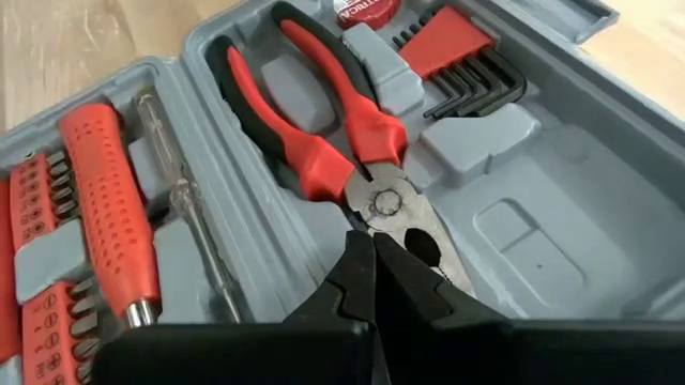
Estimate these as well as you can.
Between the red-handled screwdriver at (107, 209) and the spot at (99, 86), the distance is 6 cm.
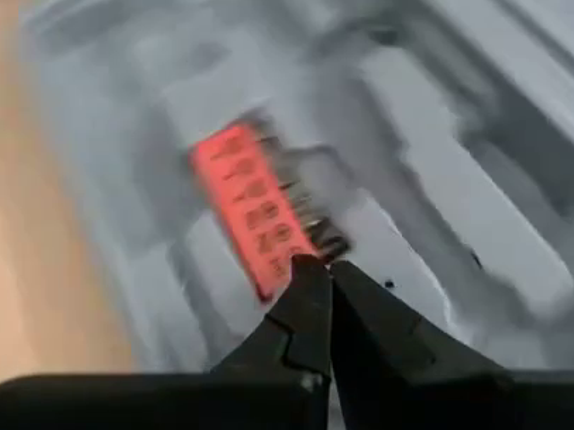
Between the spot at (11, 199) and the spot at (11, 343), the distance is 5 cm.
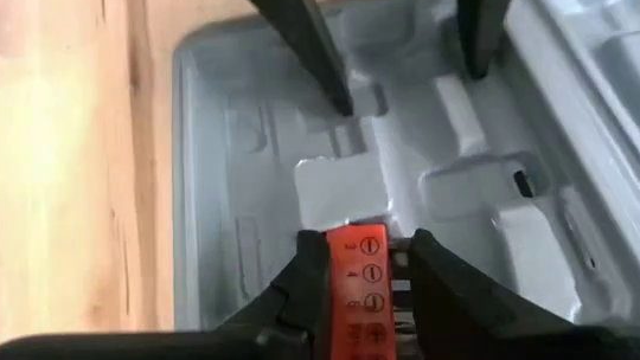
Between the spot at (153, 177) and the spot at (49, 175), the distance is 4 cm.
